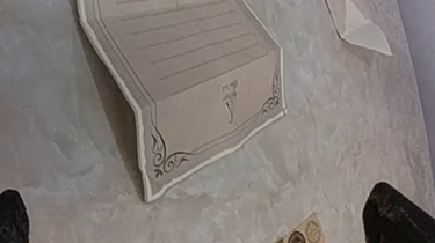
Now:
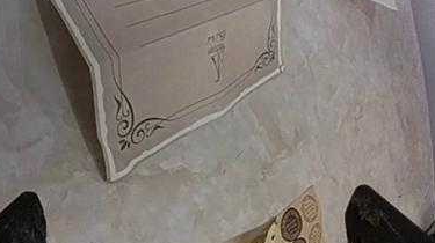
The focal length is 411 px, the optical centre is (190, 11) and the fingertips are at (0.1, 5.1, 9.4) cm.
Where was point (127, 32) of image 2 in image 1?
[160, 84]
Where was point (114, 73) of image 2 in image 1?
[151, 116]
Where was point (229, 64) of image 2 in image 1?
[240, 108]
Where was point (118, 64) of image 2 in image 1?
[155, 109]
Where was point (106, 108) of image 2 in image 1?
[145, 143]
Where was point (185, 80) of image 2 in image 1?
[205, 121]
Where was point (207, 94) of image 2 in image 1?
[222, 133]
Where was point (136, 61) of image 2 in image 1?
[168, 107]
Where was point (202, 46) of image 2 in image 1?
[218, 94]
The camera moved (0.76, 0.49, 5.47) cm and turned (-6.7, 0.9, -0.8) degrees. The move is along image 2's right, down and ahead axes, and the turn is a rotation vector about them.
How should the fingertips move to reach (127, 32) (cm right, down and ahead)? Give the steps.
In image 1: (160, 84)
Lens distortion: small
Corrected for the turn = (160, 84) rotated by (6.7, -0.9, 0.8) degrees = (153, 35)
Disparity in x = 153 - 127 = 26 px
Pixels from centre = 153 - 190 = -37 px
Depth = (focal length × move right - pixels from centre × move ahead) / disparity = (411 × 0.76 - (-37) × 5.47) / 26 = (312.36 - (-202.39)) / 26 = 514.75 / 26 = 19.8 cm
Right of the camera = (x - centre x) × depth / focal length = (127 - 190) × 19.8 / 411 = -3.0 cm
Down from the camera = (y - centre y) × depth / focal length = (32 - 11) × 19.8 / 411 = 1.0 cm
Offset = (right, down, depth) - fingertips = (-3.0, 1.0, 19.8) - (0.1, 5.1, 9.4) = (-3.1, -4.1, 10.4) cm
Would the fingertips close on that exact spot? no
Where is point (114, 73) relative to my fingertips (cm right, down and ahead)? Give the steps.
In image 1: (151, 116)
Lens distortion: small
Corrected for the turn = (151, 116) rotated by (6.7, -0.9, 0.8) degrees = (144, 66)
Disparity in x = 144 - 114 = 30 px
Pixels from centre = 144 - 190 = -46 px
Depth = (focal length × move right - pixels from centre × move ahead) / disparity = (411 × 0.76 - (-46) × 5.47) / 30 = (312.36 - (-251.62)) / 30 = 563.98 / 30 = 18.8 cm
Right of the camera = (x - centre x) × depth / focal length = (114 - 190) × 18.8 / 411 = -3.5 cm
Down from the camera = (y - centre y) × depth / focal length = (73 - 11) × 18.8 / 411 = 2.8 cm
Offset = (right, down, depth) - fingertips = (-3.5, 2.8, 18.8) - (0.1, 5.1, 9.4) = (-3.6, -2.3, 9.4) cm
Would the fingertips close on that exact spot? no
